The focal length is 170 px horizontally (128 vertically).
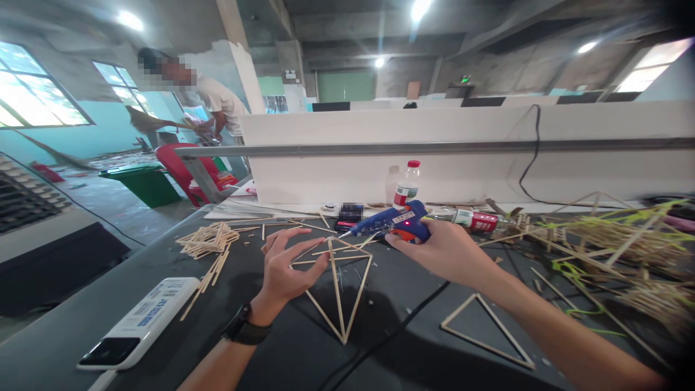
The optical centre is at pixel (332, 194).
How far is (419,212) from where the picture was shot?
22.5cm

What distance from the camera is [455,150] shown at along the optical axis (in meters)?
0.573

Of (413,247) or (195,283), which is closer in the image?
(413,247)

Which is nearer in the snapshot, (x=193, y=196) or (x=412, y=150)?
(x=412, y=150)

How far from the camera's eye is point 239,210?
2.038ft

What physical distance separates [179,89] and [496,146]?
1031.6cm

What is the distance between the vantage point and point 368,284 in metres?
0.346

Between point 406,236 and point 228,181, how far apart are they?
1.840 m

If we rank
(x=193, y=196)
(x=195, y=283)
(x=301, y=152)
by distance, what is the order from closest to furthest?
1. (x=195, y=283)
2. (x=301, y=152)
3. (x=193, y=196)

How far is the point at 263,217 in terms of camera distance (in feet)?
1.916

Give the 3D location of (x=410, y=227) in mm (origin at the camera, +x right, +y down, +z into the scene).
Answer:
(104, 58, 228)

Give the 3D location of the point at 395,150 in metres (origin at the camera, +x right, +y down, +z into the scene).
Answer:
(0.213, -0.204, 0.586)

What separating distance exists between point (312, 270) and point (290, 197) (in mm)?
442

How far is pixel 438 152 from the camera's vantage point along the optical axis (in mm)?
571

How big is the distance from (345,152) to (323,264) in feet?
1.526

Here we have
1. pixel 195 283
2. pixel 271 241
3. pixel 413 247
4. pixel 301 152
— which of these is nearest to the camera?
pixel 413 247

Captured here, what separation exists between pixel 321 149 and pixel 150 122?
1.924 m

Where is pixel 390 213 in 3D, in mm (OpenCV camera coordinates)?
(78, 33, 231)

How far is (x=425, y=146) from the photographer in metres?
0.572

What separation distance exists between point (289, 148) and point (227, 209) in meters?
0.376

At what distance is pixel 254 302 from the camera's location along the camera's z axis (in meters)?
0.249

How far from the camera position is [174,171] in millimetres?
1488
